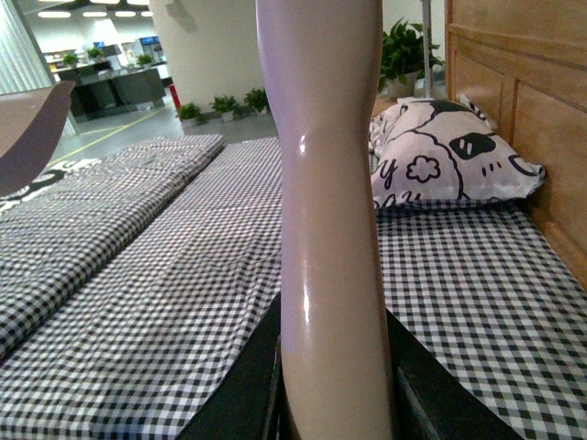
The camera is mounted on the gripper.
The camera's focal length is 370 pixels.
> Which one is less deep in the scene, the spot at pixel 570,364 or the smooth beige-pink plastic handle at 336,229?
The smooth beige-pink plastic handle at 336,229.
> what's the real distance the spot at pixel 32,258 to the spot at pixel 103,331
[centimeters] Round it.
38 cm.
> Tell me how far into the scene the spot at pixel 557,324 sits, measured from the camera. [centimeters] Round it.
52 cm.
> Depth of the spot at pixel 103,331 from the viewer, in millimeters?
703 mm.
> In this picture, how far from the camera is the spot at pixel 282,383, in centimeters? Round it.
7 cm.
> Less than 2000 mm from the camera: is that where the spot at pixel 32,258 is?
Yep.
